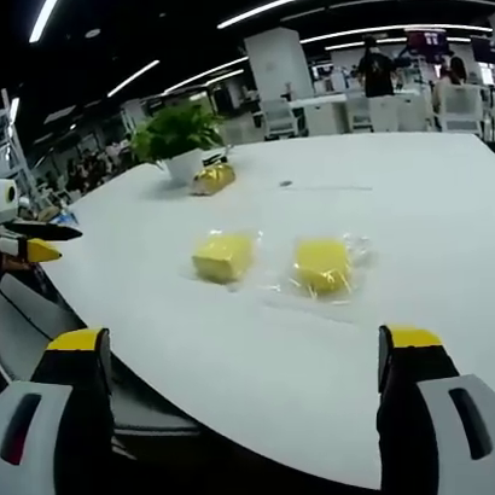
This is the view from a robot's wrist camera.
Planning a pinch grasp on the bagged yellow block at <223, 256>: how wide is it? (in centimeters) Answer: 10 centimetres
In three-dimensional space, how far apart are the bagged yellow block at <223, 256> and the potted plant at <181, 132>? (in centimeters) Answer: 64 centimetres
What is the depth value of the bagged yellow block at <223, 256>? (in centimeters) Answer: 41 centimetres
